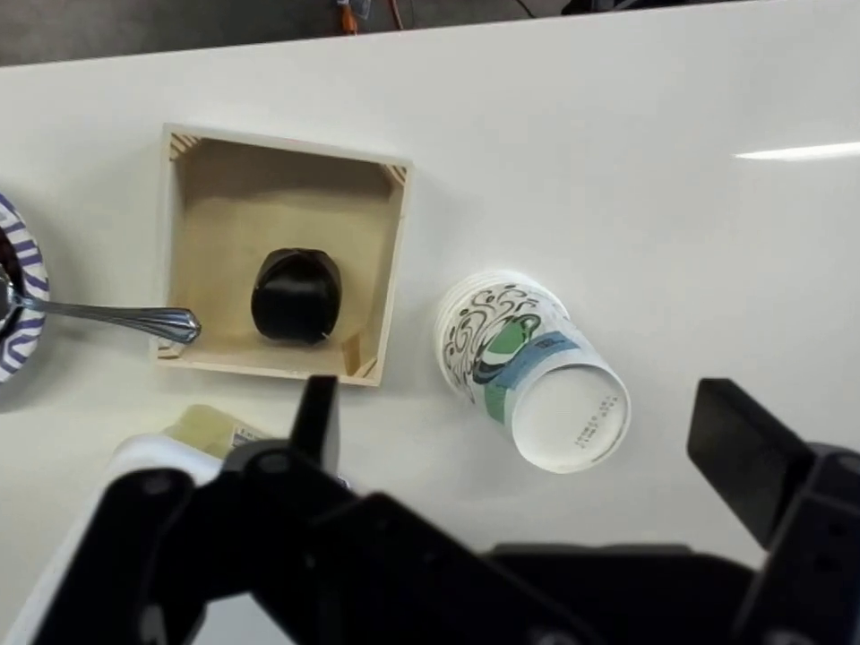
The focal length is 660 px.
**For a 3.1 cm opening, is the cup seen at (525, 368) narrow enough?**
No

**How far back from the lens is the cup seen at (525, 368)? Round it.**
In this image, the depth of the cup seen at (525, 368) is roughly 32 cm.

